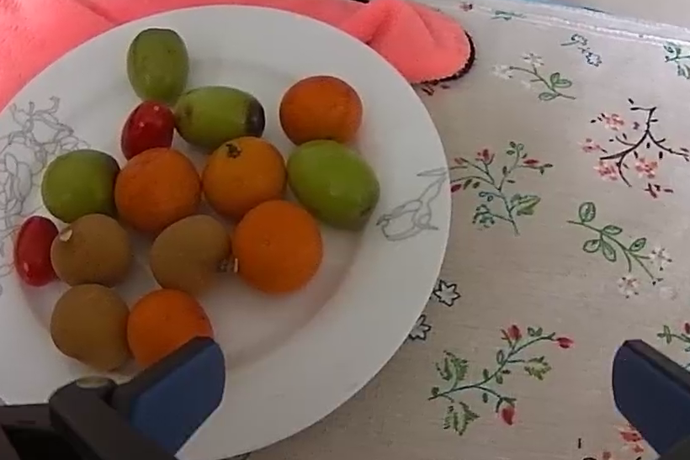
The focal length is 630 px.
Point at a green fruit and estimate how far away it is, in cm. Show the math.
Pixel: (334, 184)
Edges: (298, 147), (369, 217)
Size in pixels = √((369 - 298)² + (217 - 147)²) = 100 px
True size ≈ 3.6 cm
Distance = focal length × true size / size in pixels = 630 × 3.6 / 100 = 22.7 cm
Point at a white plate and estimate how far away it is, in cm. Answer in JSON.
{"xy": [301, 351], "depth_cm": 19.9}
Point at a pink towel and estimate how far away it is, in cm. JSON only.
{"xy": [35, 13], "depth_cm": 26.9}
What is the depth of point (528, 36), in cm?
32.1
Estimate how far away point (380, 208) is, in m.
0.231
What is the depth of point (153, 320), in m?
0.181
